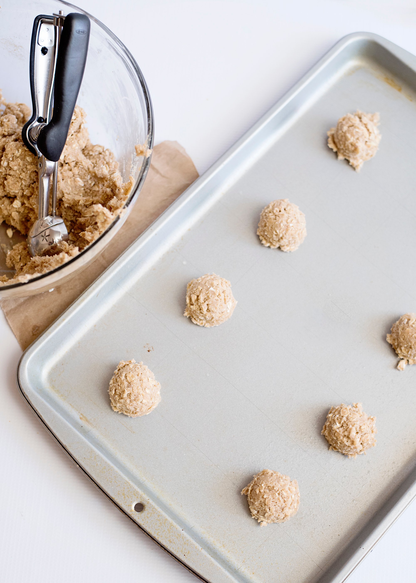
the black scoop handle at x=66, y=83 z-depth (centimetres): 43.0
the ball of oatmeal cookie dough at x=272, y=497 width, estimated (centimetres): 4.2
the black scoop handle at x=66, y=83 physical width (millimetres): 18
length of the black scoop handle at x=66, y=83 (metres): 0.108
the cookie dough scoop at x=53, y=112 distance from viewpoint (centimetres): 43.8
